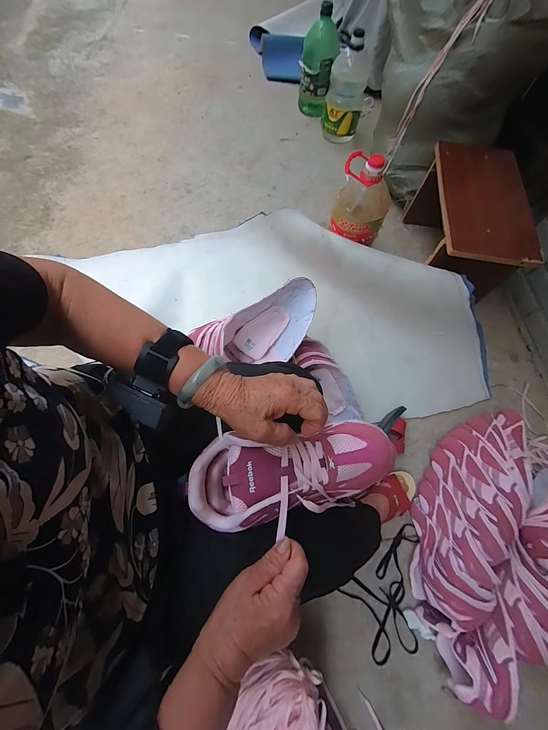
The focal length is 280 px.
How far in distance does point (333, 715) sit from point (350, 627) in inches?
5.51

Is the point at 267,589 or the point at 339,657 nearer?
the point at 267,589

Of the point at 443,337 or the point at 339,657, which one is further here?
the point at 443,337

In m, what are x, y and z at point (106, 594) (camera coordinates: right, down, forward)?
(-0.147, 0.200, 0.250)

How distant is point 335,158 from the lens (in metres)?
1.189

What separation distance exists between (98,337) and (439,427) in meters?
0.871

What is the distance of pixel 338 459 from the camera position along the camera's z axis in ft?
1.138

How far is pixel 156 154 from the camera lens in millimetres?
1172

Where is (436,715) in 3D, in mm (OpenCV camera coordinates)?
(333, 717, 610)

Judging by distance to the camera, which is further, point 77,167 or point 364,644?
point 77,167

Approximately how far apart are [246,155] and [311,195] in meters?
0.383

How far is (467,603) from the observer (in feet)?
1.840

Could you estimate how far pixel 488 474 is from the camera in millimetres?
654

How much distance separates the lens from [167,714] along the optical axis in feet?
0.718

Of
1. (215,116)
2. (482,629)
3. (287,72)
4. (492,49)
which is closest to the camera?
(482,629)

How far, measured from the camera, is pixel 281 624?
24.4 centimetres

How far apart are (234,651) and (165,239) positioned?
1.128m

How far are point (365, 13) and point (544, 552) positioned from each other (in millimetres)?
2127

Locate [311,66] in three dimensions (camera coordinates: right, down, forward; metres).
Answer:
(0.161, -1.314, 1.167)

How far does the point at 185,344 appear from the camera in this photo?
28.4 cm

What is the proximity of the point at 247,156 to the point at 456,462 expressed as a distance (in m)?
1.416

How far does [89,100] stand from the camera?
1327 mm

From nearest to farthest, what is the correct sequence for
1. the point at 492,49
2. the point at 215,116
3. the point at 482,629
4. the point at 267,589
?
1. the point at 267,589
2. the point at 482,629
3. the point at 492,49
4. the point at 215,116
